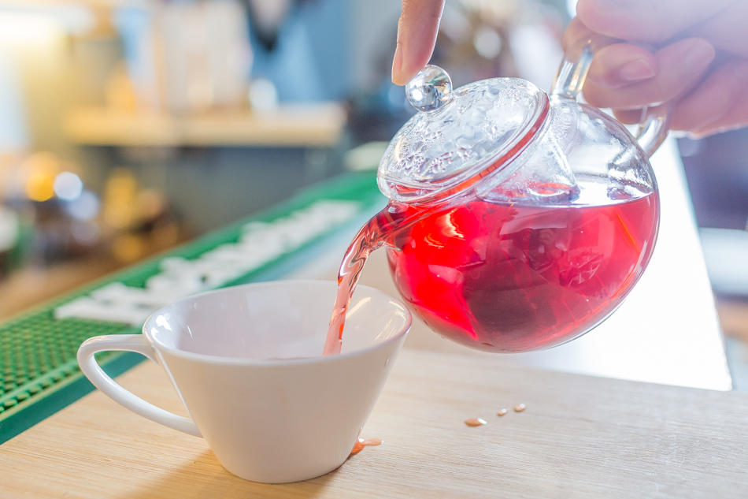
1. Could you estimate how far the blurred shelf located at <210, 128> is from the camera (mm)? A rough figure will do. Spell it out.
one thousand seven hundred seventy-six millimetres
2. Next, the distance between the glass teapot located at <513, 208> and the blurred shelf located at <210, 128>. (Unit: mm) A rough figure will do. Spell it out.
one thousand four hundred sixty-two millimetres
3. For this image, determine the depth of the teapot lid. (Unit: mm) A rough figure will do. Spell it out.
three hundred sixty-seven millimetres
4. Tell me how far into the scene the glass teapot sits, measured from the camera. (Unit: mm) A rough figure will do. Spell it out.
three hundred sixty-eight millimetres
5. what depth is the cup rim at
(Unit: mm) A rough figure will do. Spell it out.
three hundred thirty-seven millimetres
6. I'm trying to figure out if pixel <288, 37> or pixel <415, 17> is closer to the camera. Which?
pixel <415, 17>
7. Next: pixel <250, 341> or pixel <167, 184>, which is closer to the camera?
pixel <250, 341>
